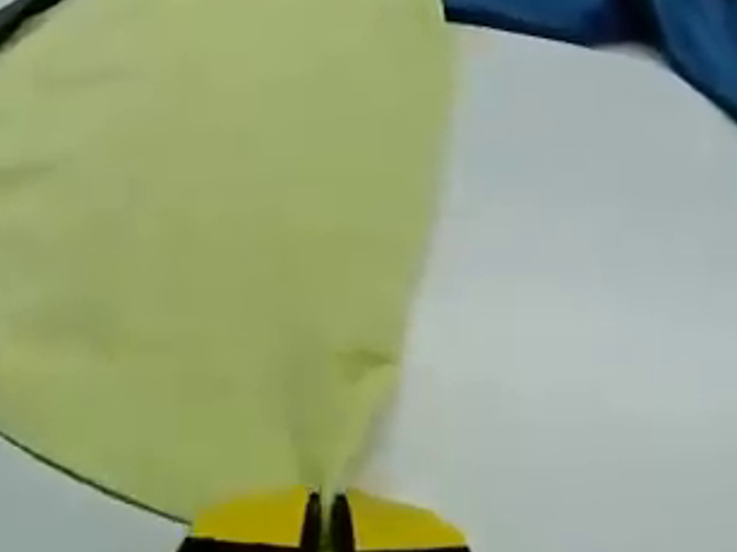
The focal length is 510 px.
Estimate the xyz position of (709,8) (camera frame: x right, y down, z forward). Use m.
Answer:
(0.192, -0.141, 0.203)

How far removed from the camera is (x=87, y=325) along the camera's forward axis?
0.15 metres

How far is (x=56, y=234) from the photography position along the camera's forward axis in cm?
17.8

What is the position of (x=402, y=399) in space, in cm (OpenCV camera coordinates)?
(1.0, 3.4, 13.6)

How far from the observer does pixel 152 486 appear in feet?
0.41

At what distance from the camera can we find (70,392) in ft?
0.47

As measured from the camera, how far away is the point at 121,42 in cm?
24.9

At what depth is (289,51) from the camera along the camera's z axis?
0.713ft

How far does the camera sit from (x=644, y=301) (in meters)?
0.14

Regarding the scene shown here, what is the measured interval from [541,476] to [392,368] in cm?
5.1

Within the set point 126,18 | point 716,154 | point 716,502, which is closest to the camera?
point 716,502

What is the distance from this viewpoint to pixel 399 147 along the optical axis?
0.18 m

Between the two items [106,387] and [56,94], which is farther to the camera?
[56,94]

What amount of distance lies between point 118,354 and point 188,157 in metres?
0.09

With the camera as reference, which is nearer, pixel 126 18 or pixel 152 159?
pixel 152 159

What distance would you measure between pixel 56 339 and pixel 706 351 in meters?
0.22

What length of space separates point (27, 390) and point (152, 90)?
0.15m

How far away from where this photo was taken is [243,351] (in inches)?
5.73

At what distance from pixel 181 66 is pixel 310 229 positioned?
0.425 ft

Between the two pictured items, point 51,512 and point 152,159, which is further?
point 152,159

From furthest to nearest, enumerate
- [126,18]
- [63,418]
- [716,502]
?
[126,18], [63,418], [716,502]

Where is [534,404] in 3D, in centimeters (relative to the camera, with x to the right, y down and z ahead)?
(4.6, 3.5, 13.2)

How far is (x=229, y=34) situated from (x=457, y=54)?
0.12 metres
